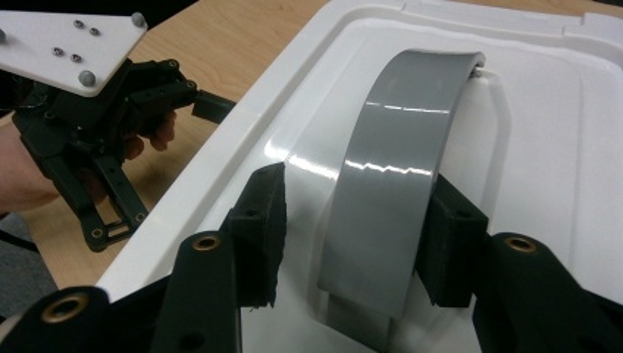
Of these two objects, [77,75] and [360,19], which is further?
[360,19]

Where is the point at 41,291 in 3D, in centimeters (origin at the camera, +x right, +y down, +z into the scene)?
(-82.8, 35.3, 97.6)

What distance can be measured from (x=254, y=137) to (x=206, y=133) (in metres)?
0.203

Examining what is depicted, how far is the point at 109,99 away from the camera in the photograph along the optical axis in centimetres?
19.2

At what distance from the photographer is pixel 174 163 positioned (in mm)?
323

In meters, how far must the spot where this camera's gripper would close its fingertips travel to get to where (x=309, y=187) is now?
0.032

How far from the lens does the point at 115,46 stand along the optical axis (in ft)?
0.548

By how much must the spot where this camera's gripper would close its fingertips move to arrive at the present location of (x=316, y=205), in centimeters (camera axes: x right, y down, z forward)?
(-0.6, 0.4, 2.6)

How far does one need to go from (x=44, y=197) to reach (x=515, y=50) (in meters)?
0.313

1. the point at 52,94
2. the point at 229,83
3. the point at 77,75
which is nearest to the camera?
the point at 77,75

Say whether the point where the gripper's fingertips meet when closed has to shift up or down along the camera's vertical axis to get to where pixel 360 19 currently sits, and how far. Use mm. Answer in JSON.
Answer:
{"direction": "up", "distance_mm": 107}

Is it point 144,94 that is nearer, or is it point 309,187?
point 309,187

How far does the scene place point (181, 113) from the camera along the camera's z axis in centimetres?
36.5

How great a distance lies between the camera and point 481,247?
7.2 centimetres

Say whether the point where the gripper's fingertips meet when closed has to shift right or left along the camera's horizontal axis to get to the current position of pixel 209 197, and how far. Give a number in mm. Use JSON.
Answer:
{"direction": "left", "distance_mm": 55}

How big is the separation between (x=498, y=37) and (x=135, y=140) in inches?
10.32

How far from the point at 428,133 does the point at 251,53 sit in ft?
1.176

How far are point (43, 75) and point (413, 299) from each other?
184 mm

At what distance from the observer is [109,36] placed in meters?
0.168

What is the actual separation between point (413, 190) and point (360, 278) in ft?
0.121

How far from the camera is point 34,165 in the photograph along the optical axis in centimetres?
19.2

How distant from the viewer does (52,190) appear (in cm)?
20.4

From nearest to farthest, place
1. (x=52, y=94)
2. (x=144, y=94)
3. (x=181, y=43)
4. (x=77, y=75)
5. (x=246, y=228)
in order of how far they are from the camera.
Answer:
(x=246, y=228) < (x=77, y=75) < (x=52, y=94) < (x=144, y=94) < (x=181, y=43)

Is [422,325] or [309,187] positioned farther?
[309,187]

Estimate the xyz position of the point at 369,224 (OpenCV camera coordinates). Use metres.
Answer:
(0.019, 0.015, 0.101)

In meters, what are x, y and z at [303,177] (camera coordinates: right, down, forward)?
(-0.003, 0.000, 0.147)

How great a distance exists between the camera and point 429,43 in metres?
0.181
